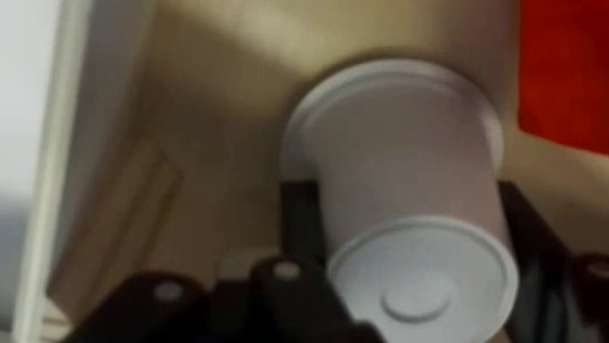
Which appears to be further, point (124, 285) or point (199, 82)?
point (199, 82)

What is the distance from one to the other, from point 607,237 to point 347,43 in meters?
0.083

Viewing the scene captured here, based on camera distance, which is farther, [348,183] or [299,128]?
[299,128]

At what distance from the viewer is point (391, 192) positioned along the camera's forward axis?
15.0 centimetres

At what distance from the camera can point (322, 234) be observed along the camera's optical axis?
153mm

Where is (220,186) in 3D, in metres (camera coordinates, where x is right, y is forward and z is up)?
(-0.022, 0.202, -0.004)

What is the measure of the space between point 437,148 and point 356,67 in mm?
29

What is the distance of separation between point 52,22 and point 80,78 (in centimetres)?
7.3

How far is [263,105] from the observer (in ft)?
0.613

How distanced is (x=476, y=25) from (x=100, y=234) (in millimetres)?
91

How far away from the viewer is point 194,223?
0.204 meters

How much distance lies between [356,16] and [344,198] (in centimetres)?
4.3

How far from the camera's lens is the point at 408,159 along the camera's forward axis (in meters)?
0.156

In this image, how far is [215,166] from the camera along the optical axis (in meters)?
0.198

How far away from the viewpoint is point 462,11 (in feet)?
0.557

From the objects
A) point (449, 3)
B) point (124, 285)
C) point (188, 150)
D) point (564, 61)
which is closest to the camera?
point (124, 285)

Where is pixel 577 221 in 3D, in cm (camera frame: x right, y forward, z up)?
(6.6, 20.0, -1.2)

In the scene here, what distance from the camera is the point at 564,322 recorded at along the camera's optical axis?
0.430 feet

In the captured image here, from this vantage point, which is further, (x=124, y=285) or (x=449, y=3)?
(x=449, y=3)

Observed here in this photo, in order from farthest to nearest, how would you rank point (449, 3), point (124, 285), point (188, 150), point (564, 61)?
point (188, 150)
point (449, 3)
point (564, 61)
point (124, 285)

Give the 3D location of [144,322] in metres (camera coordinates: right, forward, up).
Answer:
(-0.022, 0.110, -0.021)

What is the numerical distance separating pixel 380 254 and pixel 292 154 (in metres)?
0.040

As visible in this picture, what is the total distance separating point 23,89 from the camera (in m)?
0.193
